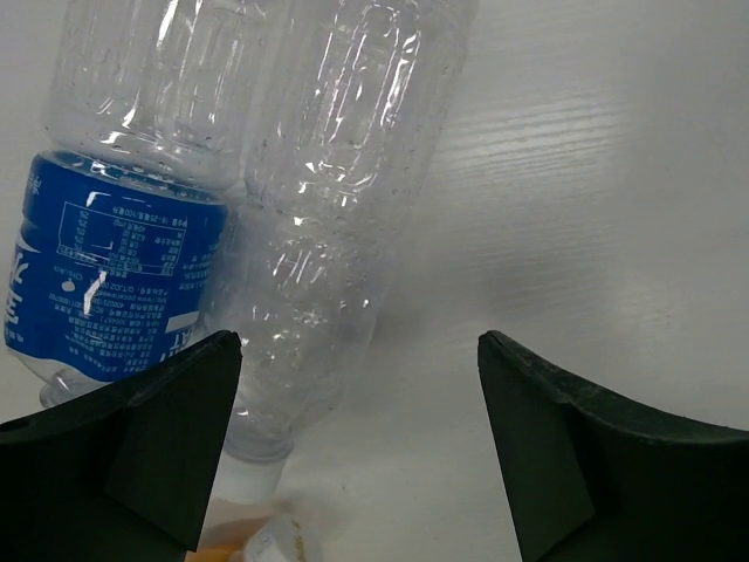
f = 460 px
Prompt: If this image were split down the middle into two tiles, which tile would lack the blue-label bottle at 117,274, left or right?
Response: right

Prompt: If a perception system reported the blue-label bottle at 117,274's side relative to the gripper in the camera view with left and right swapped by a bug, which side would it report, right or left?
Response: right

